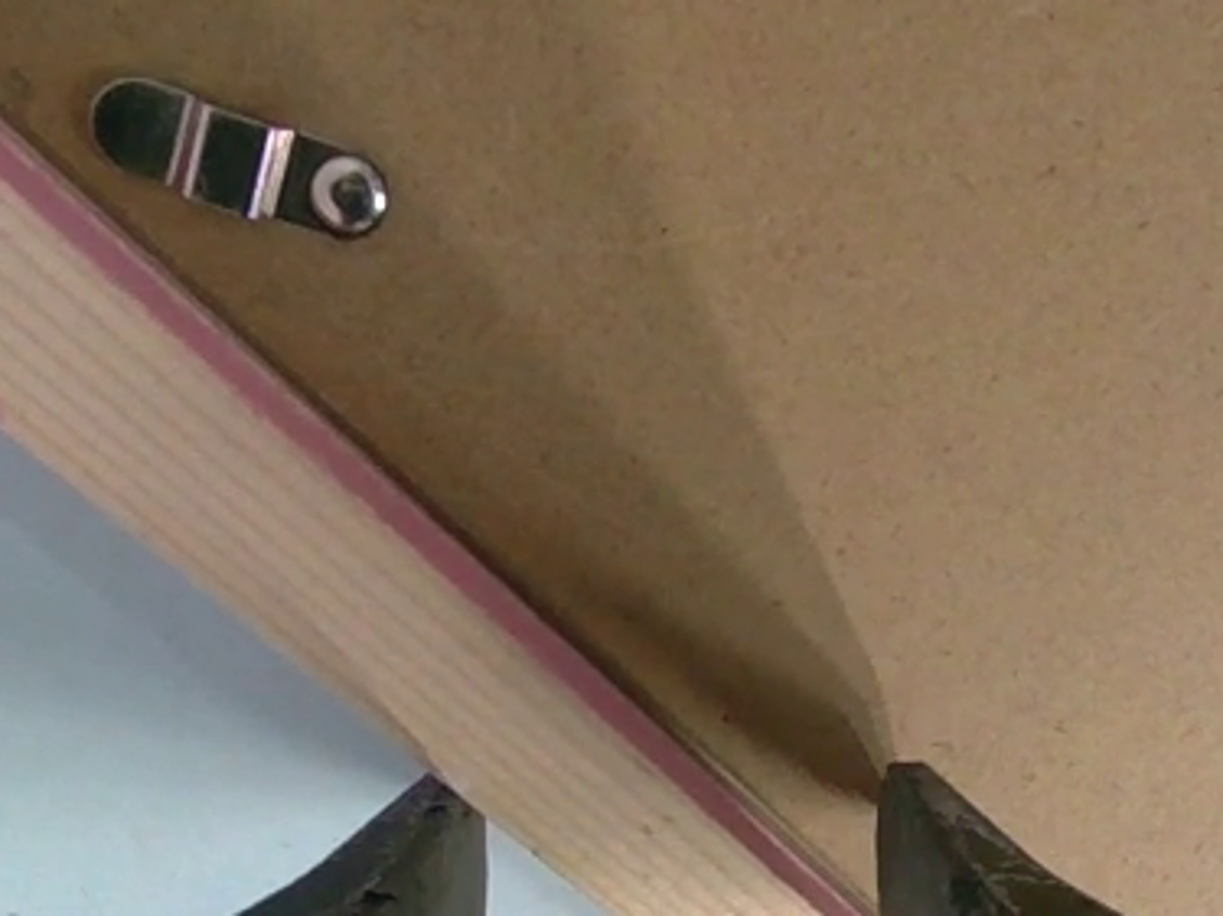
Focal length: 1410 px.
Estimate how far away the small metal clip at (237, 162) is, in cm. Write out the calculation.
Physical span ≈ 2.5 cm
Endpoints: (93, 109), (384, 216)
Span in the image = √((384 − 93)² + (216 − 109)²) = 310 px
Depth = focal length × physical span / span in the image = 1410 × 2.5 / 310 = 11.4 cm
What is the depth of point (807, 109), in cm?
12.7
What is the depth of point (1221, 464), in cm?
15.5
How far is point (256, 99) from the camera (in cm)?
11.8
